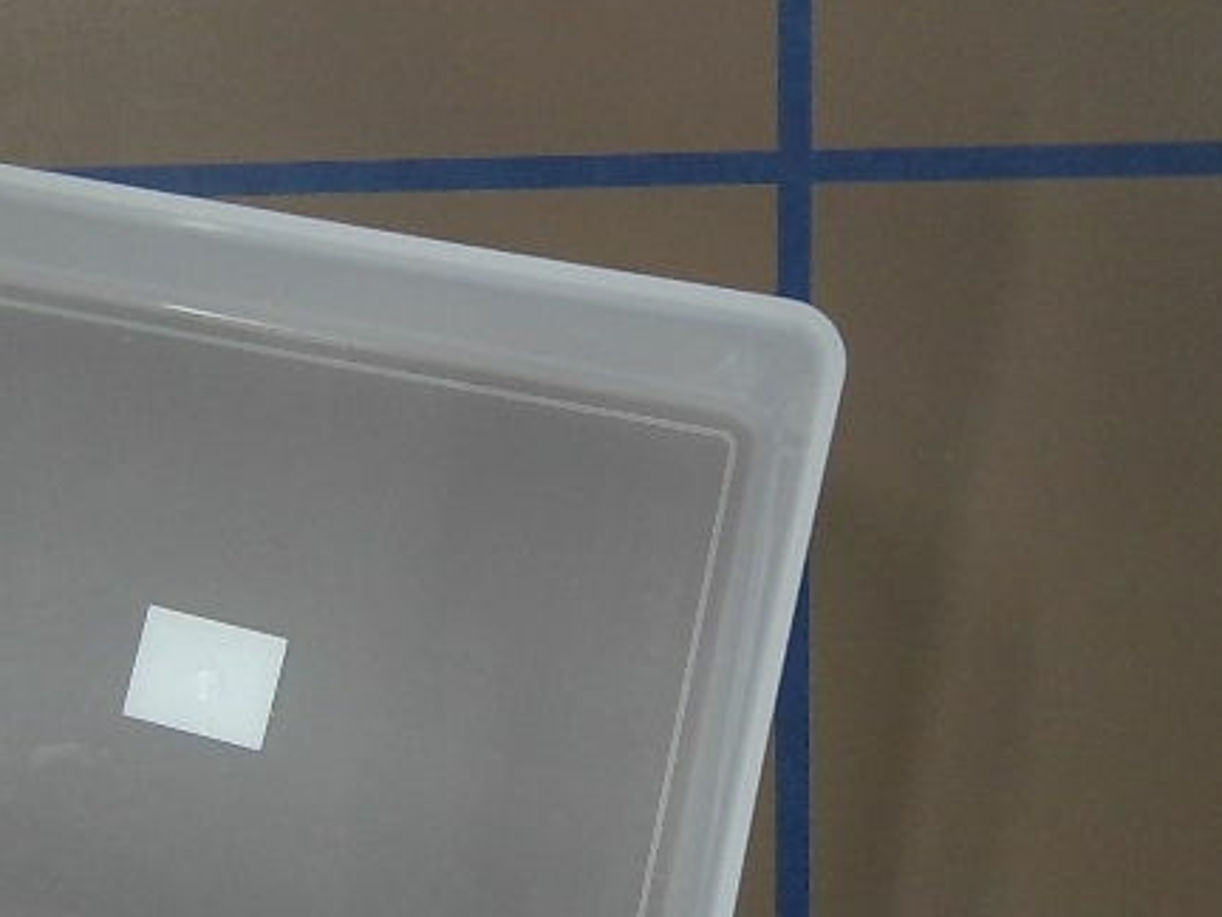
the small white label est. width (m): 0.044
